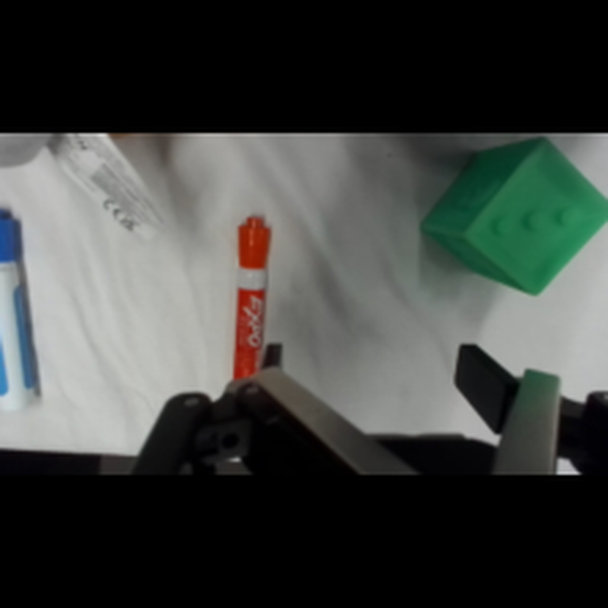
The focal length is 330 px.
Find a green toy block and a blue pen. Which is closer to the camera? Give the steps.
Green toy block: pixel (522, 210), depth ~ 15.5 cm
Blue pen: pixel (12, 316), depth ~ 19.8 cm
Depths: 15.5 < 19.8
Closer: green toy block
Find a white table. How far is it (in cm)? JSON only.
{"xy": [367, 286], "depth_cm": 21.5}
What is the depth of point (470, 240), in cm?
16.0
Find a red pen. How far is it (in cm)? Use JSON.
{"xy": [251, 299], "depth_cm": 19.8}
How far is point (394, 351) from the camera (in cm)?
23.1
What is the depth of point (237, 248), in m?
0.202
